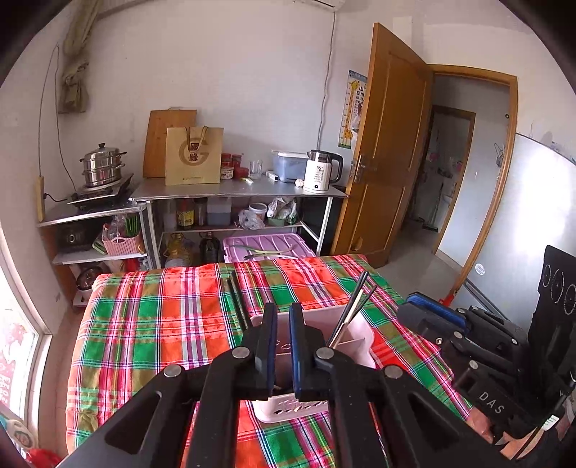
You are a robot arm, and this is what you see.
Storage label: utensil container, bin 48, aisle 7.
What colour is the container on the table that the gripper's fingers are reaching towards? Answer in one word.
White
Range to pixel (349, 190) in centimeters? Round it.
The estimated depth of pixel (349, 190) from the camera is 131 cm.
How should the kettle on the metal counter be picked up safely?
Grip it by its handle and keep it upright so nothing spills.
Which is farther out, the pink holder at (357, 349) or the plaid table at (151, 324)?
Looking at the pink holder at (357, 349) and the plaid table at (151, 324), the one further back is the plaid table.
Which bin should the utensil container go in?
The utensil container should go in bin 48.
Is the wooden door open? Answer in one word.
Yes
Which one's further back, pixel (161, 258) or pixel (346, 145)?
Looking at pixel (161, 258) and pixel (346, 145), the one further back is pixel (346, 145).
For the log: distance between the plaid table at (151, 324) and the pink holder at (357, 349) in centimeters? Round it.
The distance from the plaid table at (151, 324) to the pink holder at (357, 349) is 36 cm.
